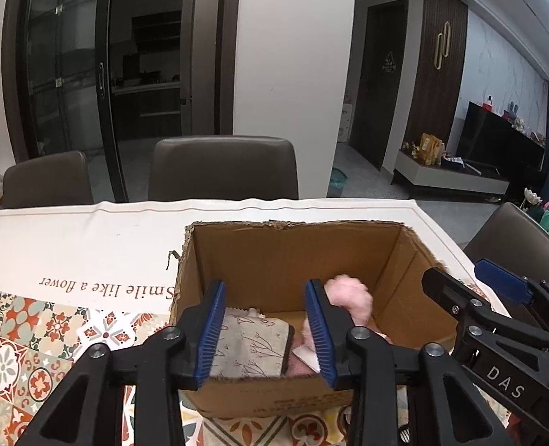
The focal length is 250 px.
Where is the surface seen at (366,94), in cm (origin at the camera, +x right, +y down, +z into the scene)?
(123.2, -169.4, 289.9)

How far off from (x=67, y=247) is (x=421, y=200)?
270.1 centimetres

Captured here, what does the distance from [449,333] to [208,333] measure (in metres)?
0.217

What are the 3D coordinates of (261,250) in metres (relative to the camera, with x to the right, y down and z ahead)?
(-0.013, 0.028, 0.254)

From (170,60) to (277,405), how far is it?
370.2 cm

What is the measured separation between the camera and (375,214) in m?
0.566

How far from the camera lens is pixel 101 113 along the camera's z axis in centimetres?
111.5

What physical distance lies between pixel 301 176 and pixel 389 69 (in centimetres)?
208.5

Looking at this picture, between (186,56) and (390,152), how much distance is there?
7.369ft

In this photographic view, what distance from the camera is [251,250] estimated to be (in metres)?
0.252

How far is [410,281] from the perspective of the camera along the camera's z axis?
0.248 metres

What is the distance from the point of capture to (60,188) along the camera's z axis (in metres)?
0.496

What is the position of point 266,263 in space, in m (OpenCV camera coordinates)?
(-0.008, 0.042, 0.265)

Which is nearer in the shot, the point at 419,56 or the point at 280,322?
the point at 280,322

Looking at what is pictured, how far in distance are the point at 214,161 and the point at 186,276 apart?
17.82 inches

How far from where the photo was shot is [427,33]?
61.88 inches

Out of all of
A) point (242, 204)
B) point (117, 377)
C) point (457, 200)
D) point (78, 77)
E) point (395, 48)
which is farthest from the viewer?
point (457, 200)

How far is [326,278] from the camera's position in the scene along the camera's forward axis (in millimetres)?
293

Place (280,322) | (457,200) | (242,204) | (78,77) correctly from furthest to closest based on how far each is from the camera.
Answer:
(457,200)
(78,77)
(242,204)
(280,322)

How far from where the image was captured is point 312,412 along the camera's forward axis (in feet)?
0.719

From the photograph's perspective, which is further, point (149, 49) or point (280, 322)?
point (149, 49)

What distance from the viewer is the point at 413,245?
9.60 inches

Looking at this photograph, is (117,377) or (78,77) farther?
(78,77)
